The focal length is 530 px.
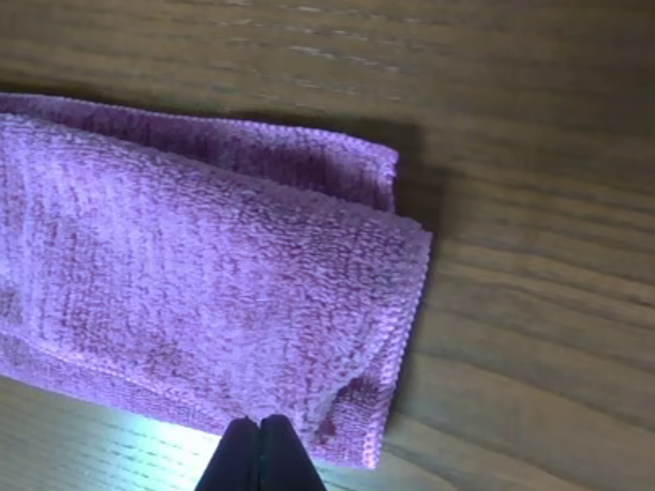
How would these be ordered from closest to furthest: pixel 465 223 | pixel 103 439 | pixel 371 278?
1. pixel 371 278
2. pixel 465 223
3. pixel 103 439

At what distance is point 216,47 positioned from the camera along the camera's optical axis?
6.94 inches

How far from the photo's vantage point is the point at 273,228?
0.490 feet

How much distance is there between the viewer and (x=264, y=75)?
0.175 metres

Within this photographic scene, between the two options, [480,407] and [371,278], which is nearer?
[371,278]

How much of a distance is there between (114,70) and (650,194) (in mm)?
175

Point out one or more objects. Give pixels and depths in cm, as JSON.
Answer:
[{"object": "cloth", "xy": [62, 249], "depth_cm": 17.3}]

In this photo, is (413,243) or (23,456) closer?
(413,243)

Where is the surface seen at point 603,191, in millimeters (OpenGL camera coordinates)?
(78, 15, -163)

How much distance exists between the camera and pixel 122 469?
20.0 centimetres

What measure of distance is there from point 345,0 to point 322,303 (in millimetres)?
94

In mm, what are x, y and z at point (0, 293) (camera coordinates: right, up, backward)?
(-122, -18, -182)

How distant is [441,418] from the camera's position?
0.583 ft

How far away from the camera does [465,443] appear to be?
0.177 meters

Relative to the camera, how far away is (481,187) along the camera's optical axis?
0.168 m

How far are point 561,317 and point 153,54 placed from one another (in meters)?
0.158

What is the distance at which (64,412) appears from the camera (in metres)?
0.202
